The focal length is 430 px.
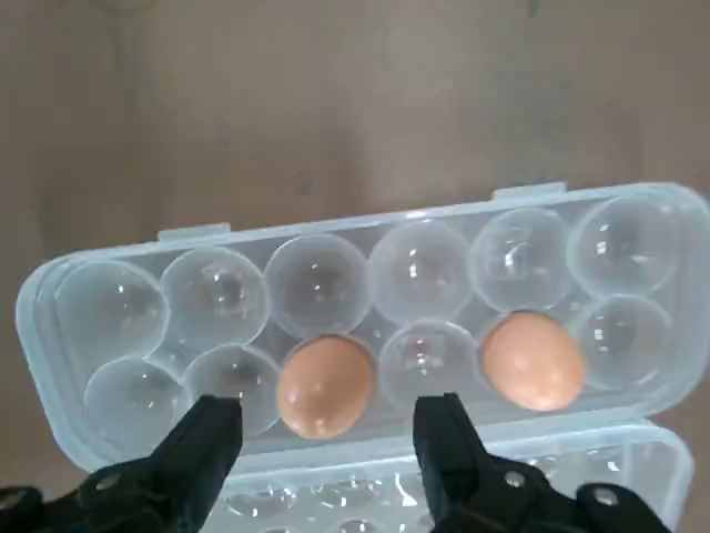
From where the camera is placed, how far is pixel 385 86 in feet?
0.668

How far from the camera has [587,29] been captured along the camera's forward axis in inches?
7.91

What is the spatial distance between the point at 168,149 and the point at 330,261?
0.315 feet

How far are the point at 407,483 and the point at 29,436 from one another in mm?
211

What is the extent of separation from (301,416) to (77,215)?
0.489 ft

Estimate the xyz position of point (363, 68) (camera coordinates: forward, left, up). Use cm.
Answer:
(20.2, -0.2, 9.6)

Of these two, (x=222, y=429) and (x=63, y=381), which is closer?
(x=222, y=429)

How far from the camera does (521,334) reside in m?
0.195

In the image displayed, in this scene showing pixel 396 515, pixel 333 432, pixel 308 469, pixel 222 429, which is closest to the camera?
pixel 222 429

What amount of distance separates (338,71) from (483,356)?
152 millimetres

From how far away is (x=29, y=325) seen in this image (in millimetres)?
183

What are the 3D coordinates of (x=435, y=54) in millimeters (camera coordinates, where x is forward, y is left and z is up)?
(201, -36, 102)

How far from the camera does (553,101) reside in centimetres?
20.8

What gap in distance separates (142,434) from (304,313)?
104 mm

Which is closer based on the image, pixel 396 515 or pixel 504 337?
pixel 504 337

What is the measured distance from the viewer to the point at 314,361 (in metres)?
0.192

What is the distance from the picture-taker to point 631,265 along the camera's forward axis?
208 millimetres

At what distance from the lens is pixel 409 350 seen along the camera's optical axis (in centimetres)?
21.6

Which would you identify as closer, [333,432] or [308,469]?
[333,432]

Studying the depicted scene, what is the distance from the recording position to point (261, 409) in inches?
8.59

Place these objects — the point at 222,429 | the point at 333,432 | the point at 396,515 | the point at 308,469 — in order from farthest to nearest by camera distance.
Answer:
the point at 396,515
the point at 308,469
the point at 333,432
the point at 222,429

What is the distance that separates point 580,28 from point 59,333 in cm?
28.0

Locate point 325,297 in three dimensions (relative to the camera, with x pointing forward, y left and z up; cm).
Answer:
(20.8, 1.6, -1.3)
